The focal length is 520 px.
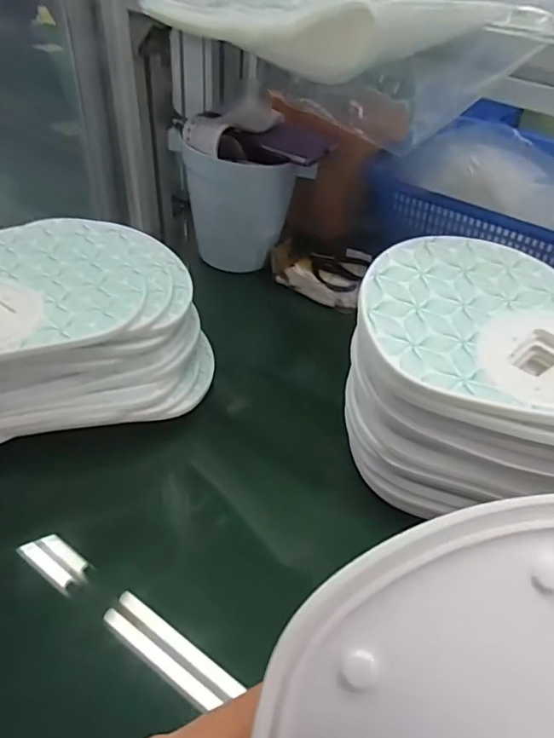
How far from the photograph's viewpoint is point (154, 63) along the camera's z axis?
0.54 meters

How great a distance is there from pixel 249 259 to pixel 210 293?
0.12 meters

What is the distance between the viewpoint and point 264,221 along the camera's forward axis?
1.968ft

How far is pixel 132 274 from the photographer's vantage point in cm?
44.2

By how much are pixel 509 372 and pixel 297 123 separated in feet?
1.25

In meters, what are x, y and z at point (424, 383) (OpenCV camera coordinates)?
(0.086, 0.009, 0.306)

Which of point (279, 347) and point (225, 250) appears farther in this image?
point (279, 347)

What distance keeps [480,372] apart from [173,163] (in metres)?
0.46

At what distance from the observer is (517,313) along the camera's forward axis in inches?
14.30

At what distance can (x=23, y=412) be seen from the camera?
413mm

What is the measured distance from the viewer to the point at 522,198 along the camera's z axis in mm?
627

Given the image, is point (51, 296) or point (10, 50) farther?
point (10, 50)

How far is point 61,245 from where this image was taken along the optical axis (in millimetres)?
463

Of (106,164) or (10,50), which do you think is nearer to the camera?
(106,164)

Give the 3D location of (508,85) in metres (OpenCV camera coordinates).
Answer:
(0.148, -0.181, 0.335)

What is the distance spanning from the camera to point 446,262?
1.267 feet

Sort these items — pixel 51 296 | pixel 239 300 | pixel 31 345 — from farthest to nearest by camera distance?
pixel 239 300
pixel 51 296
pixel 31 345

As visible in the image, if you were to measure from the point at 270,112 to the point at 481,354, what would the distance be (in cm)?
36.6

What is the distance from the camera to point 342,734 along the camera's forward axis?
0.384 feet

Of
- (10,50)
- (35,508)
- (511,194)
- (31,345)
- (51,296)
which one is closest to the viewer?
(31,345)

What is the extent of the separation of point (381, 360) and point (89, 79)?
0.48m

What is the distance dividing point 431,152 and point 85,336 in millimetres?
491

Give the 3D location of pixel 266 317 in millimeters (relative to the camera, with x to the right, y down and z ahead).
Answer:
(-15, -70, 716)
